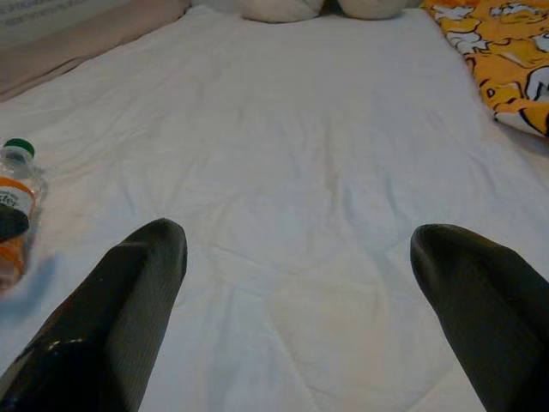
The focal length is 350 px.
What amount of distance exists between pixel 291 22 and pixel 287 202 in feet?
2.73

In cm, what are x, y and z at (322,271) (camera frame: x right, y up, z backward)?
(3.9, -5.5, -29.1)

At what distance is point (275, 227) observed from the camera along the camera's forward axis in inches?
13.23

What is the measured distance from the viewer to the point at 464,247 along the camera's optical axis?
80 millimetres

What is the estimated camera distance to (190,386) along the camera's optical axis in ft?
0.76

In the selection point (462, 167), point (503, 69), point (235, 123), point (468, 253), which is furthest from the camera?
point (503, 69)

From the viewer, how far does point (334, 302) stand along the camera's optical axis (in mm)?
269

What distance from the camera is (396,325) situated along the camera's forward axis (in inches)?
9.91

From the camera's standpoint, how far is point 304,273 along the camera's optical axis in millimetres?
291

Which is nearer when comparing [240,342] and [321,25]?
[240,342]

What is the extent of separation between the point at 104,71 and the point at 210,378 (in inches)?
28.63

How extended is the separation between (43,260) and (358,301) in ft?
0.93

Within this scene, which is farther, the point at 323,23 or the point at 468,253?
the point at 323,23

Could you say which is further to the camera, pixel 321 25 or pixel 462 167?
pixel 321 25

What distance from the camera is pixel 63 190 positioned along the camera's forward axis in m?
0.40

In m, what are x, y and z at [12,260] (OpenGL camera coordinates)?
(-0.225, -0.047, -0.296)

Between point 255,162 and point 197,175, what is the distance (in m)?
0.07

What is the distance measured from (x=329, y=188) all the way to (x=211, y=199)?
129mm

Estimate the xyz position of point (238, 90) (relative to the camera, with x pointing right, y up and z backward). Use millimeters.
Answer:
(-65, 203, -610)

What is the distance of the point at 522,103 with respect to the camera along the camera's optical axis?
1.441 ft

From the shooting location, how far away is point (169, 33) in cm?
97.0

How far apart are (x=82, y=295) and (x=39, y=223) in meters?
0.36

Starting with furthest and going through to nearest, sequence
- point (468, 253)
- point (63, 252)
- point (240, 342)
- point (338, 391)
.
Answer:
point (63, 252) > point (240, 342) > point (338, 391) > point (468, 253)
